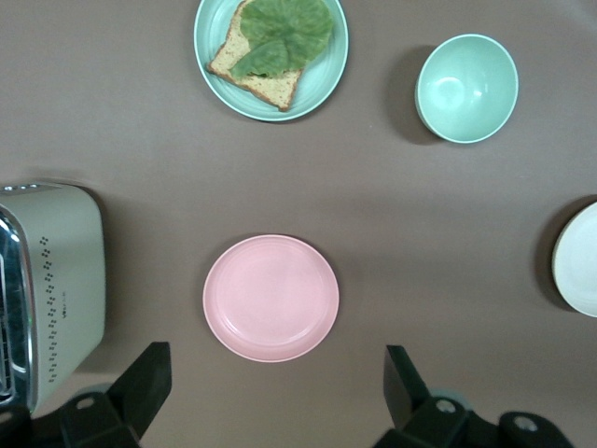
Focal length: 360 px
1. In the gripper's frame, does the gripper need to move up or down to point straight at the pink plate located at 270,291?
down
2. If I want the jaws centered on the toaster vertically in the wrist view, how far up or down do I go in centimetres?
up by 0.6 centimetres
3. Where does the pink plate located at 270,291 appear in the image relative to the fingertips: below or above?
above
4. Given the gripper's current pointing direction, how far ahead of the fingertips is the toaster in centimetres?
22.3 centimetres
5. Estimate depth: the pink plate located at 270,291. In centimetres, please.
55.2 centimetres
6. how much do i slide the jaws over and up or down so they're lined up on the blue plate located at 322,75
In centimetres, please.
right by 3.8 centimetres and up by 24.0 centimetres
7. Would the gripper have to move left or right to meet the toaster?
left
